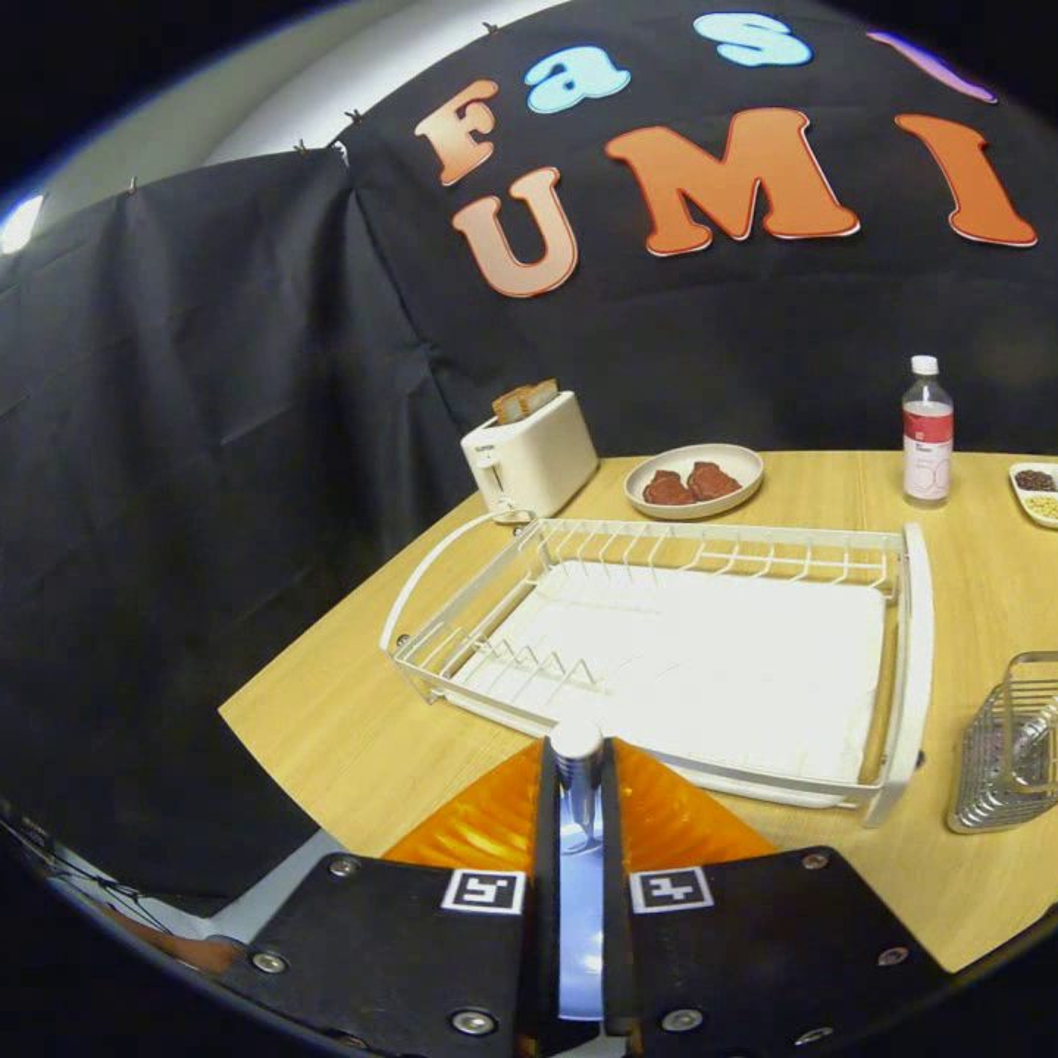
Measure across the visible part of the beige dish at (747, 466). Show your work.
Physical span ≈ 19.6 cm
Edge pixels: (625, 492), (763, 473)
Span in pixels = √((763 − 625)² + (492 − 473)²) = 139 px
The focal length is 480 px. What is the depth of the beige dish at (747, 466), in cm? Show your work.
Depth = focal length × physical span / span in pixels = 480 × 19.6 / 139 = 67.7 cm
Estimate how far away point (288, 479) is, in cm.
84.0
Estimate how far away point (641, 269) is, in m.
0.672
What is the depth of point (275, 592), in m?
0.846
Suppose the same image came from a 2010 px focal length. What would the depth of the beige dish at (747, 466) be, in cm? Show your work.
Depth = focal length × physical span / span in pixels = 2010 × 19.6 / 139 = 283.4 cm
